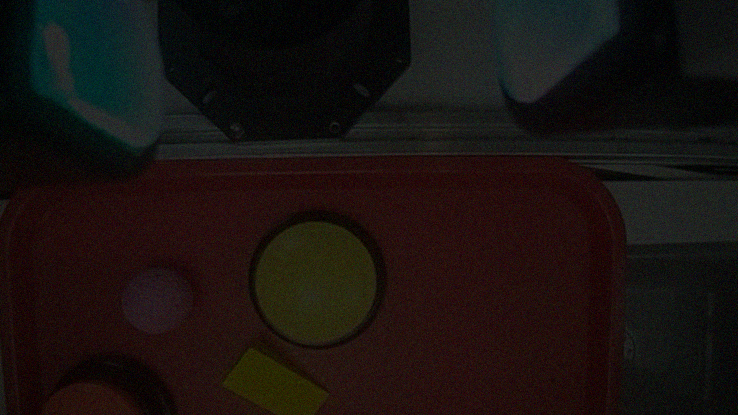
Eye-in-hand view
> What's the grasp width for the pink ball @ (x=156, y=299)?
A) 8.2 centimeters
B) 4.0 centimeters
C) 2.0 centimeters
B)
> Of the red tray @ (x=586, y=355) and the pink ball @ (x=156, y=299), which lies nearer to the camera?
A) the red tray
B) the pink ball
B)
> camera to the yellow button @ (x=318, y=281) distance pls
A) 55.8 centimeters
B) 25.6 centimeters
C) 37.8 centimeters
B)
